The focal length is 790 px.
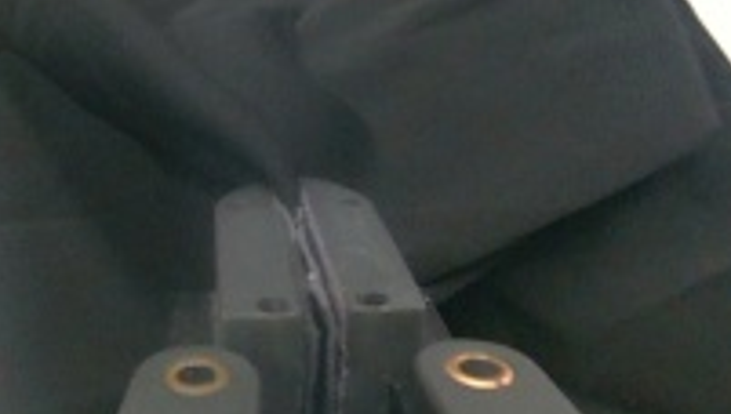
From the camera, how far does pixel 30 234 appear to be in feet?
0.52

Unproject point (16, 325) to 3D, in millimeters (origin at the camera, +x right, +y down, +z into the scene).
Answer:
(-68, 23, 146)

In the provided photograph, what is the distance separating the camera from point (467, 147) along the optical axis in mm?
170

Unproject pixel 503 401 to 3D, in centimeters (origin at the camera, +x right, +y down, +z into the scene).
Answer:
(1.2, 1.7, 7.3)

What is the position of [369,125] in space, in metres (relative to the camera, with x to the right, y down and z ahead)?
(0.000, -0.017, 0.170)

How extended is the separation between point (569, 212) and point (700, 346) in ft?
0.11

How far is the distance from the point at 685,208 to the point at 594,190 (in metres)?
0.02

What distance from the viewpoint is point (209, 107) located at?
0.15 m

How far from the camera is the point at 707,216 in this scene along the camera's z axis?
16.8 cm

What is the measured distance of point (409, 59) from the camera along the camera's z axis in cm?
17.7

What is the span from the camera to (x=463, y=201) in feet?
0.54

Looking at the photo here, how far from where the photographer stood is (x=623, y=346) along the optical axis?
0.468 feet

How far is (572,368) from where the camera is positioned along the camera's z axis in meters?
0.14

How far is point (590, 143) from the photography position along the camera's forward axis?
0.17 meters
